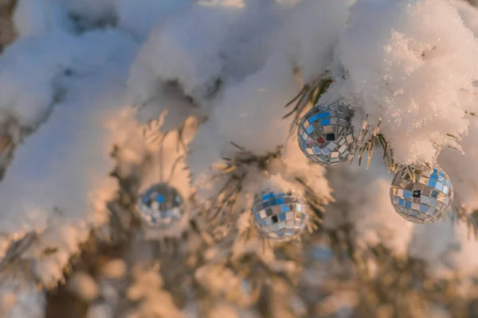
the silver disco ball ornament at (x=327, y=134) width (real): 3.0cm.
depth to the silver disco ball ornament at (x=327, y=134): 27.1cm.
